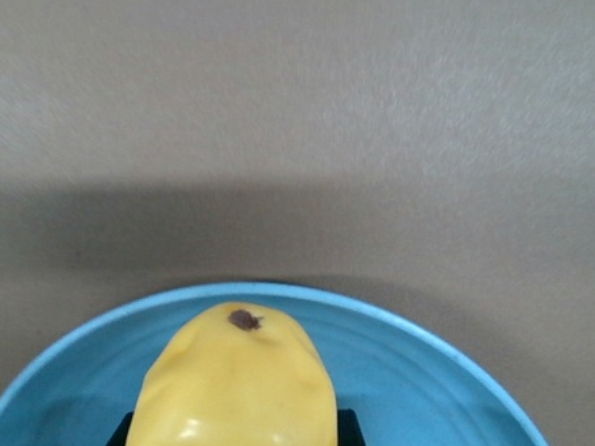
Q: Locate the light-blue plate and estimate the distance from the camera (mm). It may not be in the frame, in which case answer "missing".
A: 455,399, 151 millimetres
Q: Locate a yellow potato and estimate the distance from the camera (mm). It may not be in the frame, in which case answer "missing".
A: 232,419, 113 millimetres
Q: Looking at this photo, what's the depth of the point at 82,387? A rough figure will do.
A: Maybe 158 millimetres.
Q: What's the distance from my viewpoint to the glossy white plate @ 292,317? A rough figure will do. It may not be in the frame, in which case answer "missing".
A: missing
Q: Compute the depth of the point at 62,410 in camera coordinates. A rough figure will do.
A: The depth is 159 millimetres.
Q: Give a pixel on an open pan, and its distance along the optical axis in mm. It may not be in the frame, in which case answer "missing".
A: missing
